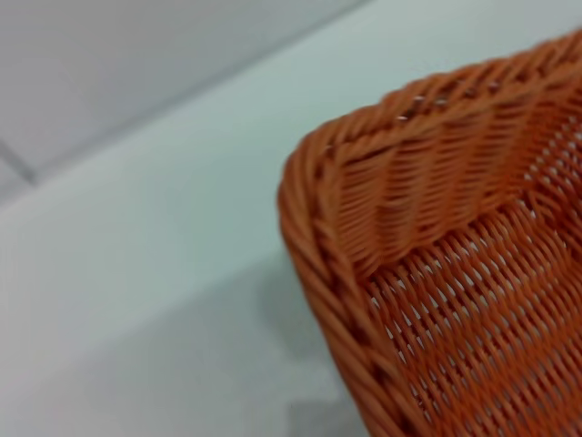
measured depth of the spot at pixel [106, 294]	392 millimetres
the spot at pixel [151, 336] distance from viewpoint	370 millimetres
the spot at pixel [140, 320] depth from viewpoint	377 millimetres
